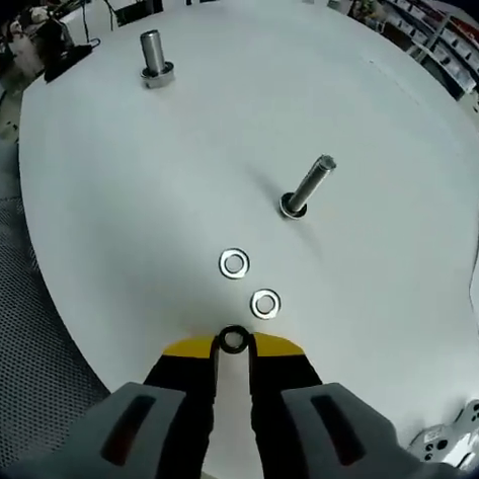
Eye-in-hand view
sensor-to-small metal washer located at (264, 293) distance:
5 in.
